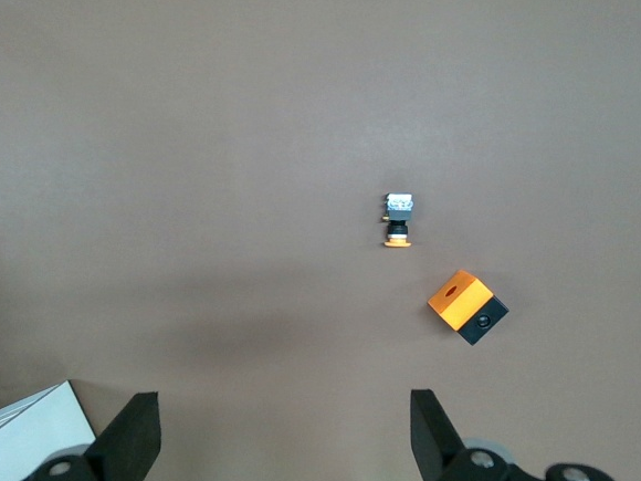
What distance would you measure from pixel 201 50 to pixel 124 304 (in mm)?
405

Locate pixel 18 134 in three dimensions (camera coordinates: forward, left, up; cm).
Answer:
(63.7, 46.0, 16.1)

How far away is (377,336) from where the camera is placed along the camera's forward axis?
66.7cm

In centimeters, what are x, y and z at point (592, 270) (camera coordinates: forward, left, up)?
(65.0, -41.3, -4.5)

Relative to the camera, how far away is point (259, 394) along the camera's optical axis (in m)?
0.680

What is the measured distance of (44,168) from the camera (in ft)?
2.109

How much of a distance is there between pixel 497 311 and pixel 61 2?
763 mm

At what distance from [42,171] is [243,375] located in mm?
442

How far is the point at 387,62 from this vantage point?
0.618 meters

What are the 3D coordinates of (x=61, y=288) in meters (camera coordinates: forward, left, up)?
(0.663, 0.410, -0.075)

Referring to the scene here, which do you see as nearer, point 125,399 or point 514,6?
point 514,6

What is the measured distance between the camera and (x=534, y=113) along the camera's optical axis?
625mm

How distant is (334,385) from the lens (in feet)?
2.221

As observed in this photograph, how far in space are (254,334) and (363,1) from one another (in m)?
0.518

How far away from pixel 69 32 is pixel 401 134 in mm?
512

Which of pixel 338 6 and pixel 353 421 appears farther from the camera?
pixel 353 421

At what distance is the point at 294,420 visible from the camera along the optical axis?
685 mm

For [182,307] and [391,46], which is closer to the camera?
[391,46]

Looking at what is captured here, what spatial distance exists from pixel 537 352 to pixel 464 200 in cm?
26.5

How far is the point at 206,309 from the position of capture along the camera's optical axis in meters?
0.664

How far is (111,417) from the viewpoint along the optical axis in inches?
27.02
